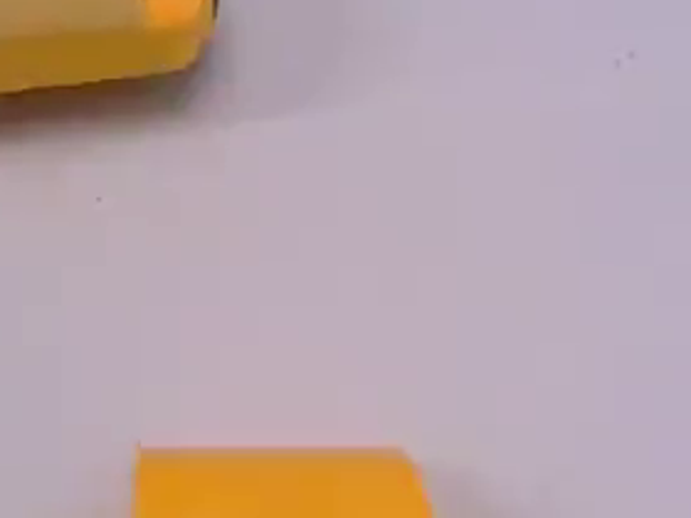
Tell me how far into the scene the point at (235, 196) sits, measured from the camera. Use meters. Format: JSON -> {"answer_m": 0.148}
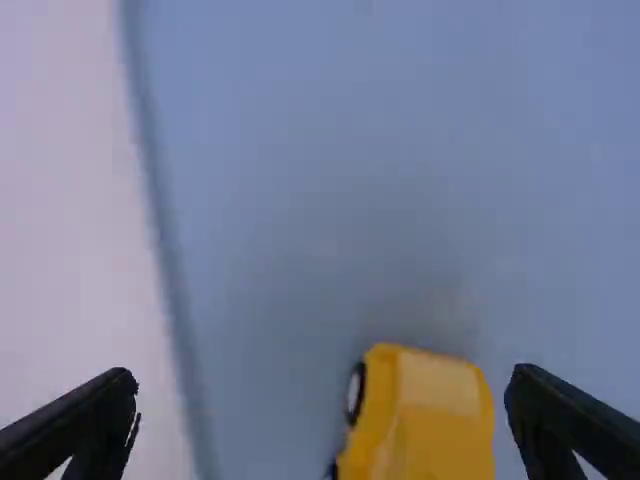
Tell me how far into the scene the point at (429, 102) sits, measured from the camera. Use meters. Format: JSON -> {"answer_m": 0.199}
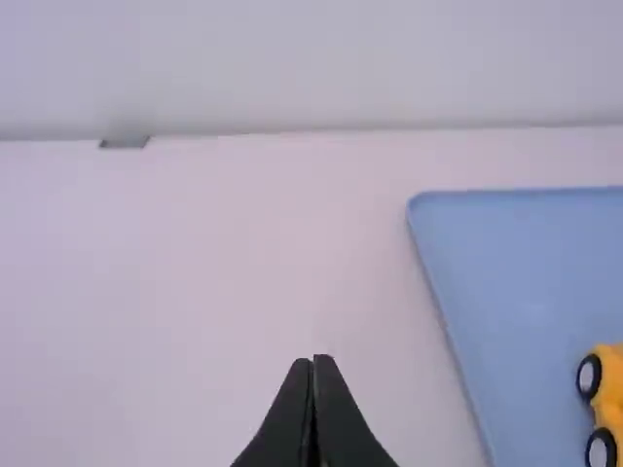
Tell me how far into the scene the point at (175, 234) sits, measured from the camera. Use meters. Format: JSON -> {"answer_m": 0.372}
